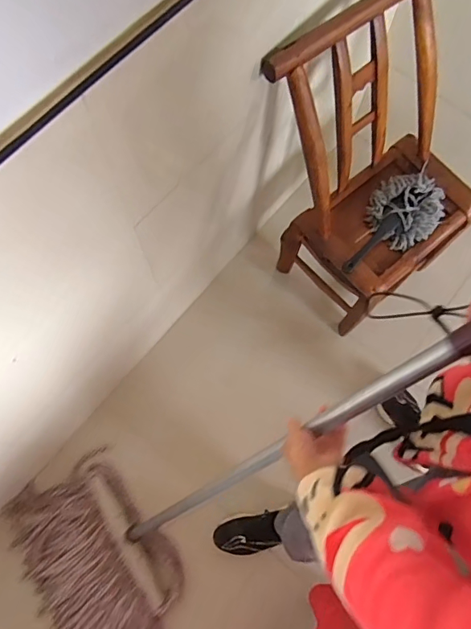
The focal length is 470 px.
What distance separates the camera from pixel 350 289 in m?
1.214

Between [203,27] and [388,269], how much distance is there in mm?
752

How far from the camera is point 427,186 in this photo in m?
1.180

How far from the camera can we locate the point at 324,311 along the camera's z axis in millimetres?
1525

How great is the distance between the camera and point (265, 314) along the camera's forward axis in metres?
1.515

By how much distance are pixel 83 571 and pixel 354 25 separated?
139.6 centimetres

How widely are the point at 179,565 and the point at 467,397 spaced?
3.389ft

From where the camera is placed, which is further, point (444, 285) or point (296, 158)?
point (444, 285)

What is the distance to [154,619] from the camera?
1160 millimetres

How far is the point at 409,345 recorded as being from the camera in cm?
142.1

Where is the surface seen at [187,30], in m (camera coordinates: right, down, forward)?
(-0.119, -0.709, 1.162)

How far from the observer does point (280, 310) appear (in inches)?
59.76

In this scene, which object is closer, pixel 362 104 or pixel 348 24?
pixel 348 24

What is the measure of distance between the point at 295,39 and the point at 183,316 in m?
0.844

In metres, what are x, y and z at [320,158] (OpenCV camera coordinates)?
(0.174, -0.318, 0.954)

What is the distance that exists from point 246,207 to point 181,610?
1.138 metres

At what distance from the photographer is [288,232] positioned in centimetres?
124.2

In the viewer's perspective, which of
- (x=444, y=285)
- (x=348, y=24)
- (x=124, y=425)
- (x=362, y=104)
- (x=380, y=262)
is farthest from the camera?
(x=444, y=285)

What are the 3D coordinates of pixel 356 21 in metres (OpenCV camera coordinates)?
(0.222, -0.537, 0.854)

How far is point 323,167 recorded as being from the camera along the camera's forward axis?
97.1 cm

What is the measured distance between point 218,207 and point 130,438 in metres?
0.732

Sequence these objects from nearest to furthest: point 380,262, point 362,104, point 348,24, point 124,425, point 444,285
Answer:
1. point 348,24
2. point 362,104
3. point 380,262
4. point 124,425
5. point 444,285
